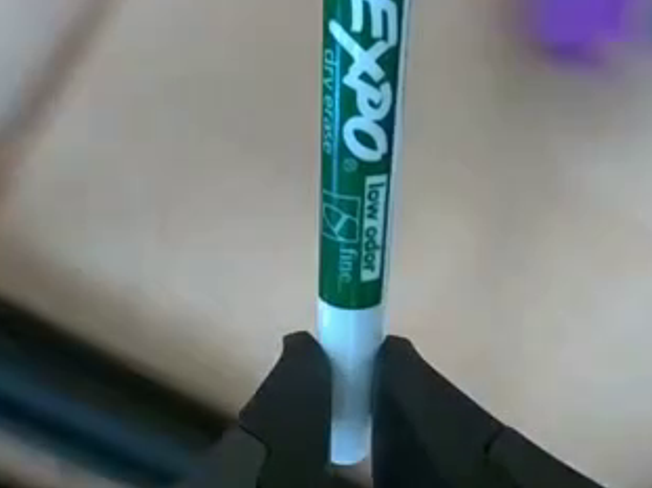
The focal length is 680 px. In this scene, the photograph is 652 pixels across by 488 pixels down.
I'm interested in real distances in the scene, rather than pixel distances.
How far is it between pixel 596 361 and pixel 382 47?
129 millimetres

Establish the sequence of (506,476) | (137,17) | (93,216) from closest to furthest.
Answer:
1. (506,476)
2. (137,17)
3. (93,216)

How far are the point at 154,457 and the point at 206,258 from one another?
0.175 ft

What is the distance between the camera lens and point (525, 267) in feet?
0.524

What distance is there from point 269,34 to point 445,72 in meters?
0.035

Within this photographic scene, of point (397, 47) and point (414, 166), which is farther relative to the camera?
point (414, 166)

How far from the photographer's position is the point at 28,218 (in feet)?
0.481

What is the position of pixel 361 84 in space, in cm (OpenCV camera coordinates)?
(0.4, -1.8, 7.8)

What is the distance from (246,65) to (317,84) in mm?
14

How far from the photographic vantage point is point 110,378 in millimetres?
161

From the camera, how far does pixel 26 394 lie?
151mm

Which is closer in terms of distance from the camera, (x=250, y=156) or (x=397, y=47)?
(x=397, y=47)

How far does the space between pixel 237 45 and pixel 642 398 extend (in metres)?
0.141

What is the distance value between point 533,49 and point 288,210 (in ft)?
0.193

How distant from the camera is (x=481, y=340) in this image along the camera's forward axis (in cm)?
17.1

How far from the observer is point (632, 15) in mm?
129

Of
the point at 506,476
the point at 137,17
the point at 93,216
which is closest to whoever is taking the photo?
the point at 506,476

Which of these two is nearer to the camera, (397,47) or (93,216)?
(397,47)

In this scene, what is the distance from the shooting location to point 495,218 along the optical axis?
0.499 ft

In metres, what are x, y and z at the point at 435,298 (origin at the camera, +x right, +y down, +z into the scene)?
(0.026, 0.013, 0.164)

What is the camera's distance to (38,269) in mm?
154

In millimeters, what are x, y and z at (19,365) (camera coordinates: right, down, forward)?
(-68, 27, 148)

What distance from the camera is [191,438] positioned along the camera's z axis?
0.544ft
